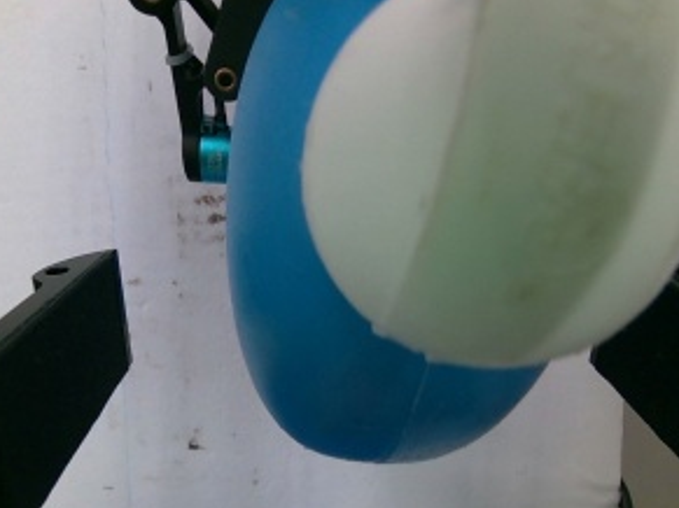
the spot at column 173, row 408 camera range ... 11.6 inches
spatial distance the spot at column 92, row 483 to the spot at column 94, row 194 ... 6.8 inches
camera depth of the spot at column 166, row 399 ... 11.6 inches
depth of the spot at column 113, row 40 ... 11.0 inches
